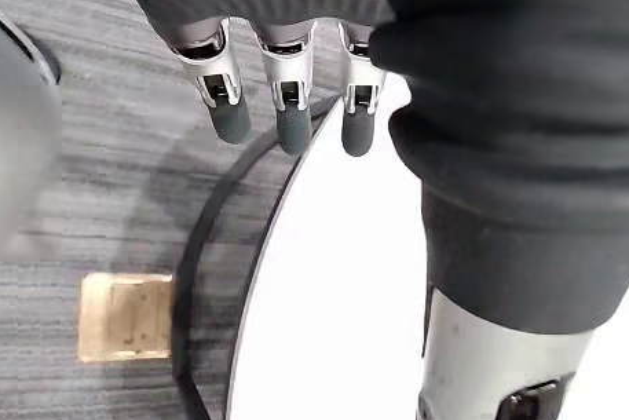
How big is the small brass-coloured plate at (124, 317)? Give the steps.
Real size ≈ 11.8 cm
Edges: (124, 359), (126, 274)
Apparent size = √((126 - 124)² + (359 - 274)²) = 85 px
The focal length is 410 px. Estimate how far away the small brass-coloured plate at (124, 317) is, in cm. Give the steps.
Depth = focal length × real size / apparent size = 410 × 11.8 / 85 = 56.9 cm
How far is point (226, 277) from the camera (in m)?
0.61
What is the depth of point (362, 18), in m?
0.09
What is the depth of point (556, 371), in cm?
7.3
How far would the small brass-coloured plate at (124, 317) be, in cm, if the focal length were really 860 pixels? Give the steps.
Depth = focal length × real size / apparent size = 860 × 11.8 / 85 = 119.4 cm
